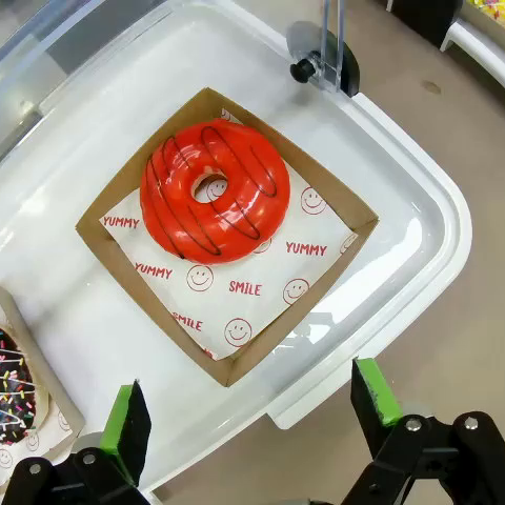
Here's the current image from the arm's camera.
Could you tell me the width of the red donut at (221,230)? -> about 9.0 centimetres
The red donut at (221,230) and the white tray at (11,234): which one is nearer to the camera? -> the red donut
